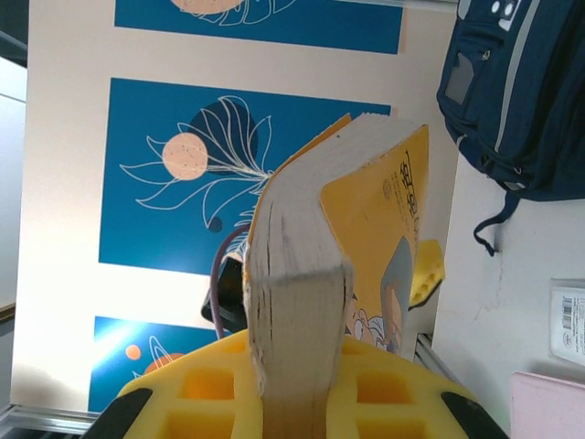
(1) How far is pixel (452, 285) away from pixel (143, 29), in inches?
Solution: Roughly 32.6 in.
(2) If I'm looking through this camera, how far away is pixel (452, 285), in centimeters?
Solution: 67.1 cm from the camera.
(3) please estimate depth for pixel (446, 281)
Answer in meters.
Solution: The camera is 0.695 m from pixel (446, 281).
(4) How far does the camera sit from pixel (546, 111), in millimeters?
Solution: Close to 364 mm.
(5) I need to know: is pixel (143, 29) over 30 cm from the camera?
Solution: yes
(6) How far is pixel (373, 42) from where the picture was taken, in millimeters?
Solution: Roughly 763 mm from the viewpoint.
